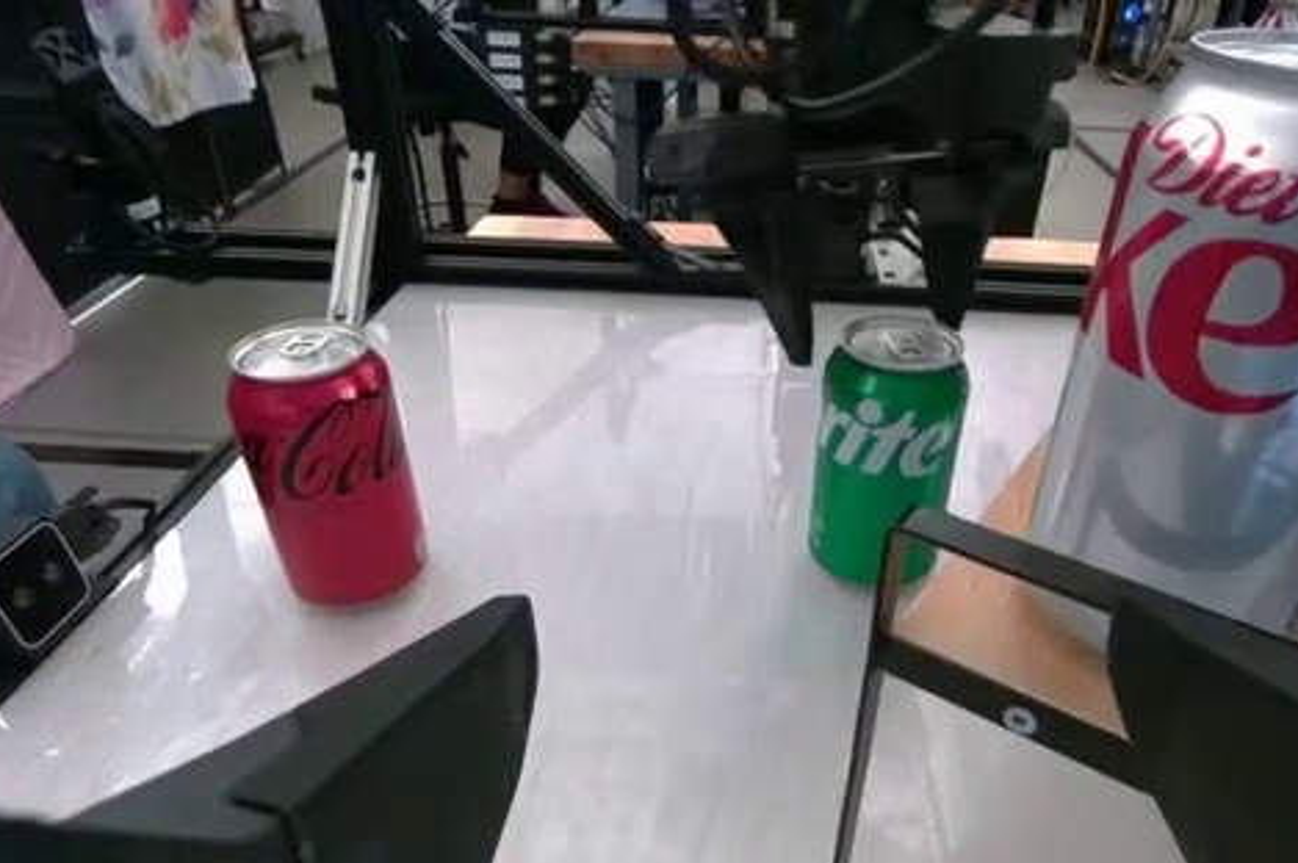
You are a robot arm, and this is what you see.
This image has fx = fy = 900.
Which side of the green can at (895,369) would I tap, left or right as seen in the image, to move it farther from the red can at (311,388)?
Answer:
left
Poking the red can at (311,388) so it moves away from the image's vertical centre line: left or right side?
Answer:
right
